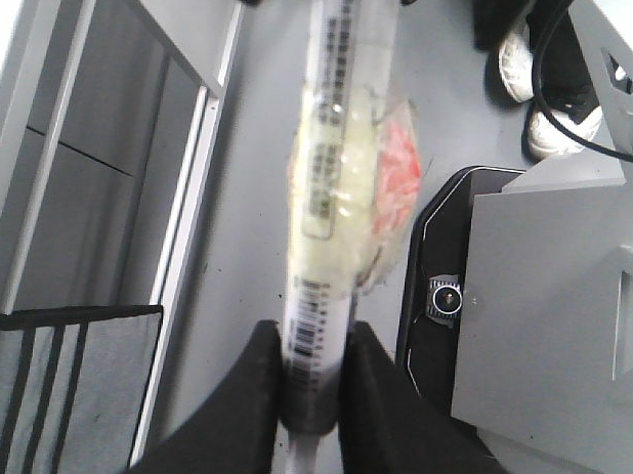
Which is at a greater distance from the camera, the point at <238, 465> or the point at <449, 213>?
the point at <449, 213>
how far the point at <544, 388> from the point at <238, 465>
61.4 cm
Which one's nearer, the point at <48, 314> or the point at <544, 388>?
the point at <48, 314>
The point at <594, 118> or the point at <334, 266>: which one is farther away from the camera?
the point at <594, 118>
What's the depth to the point at <467, 396>?
78.9 cm
